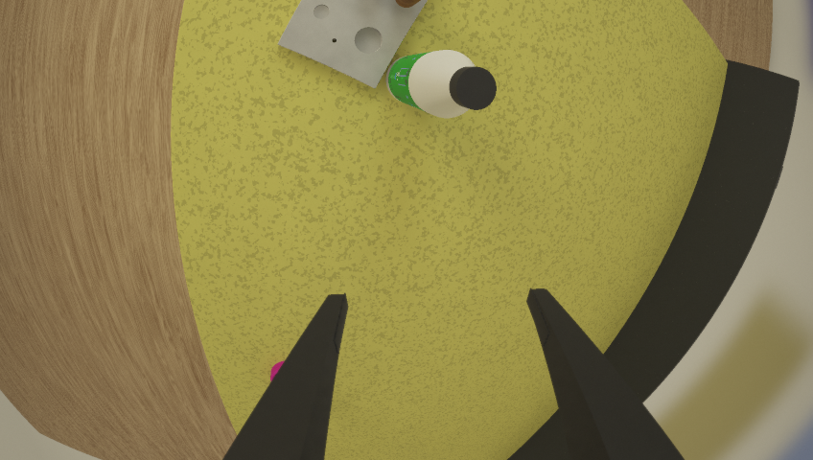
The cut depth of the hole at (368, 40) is 1cm.
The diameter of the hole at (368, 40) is 3cm.
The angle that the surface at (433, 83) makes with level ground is 65°.
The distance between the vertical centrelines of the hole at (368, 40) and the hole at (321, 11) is 6cm.
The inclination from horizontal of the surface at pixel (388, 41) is 0°.
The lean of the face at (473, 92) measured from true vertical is 90°.
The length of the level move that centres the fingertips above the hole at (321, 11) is 16cm.
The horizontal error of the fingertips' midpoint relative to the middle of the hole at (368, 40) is 12cm.
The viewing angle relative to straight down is 32°.
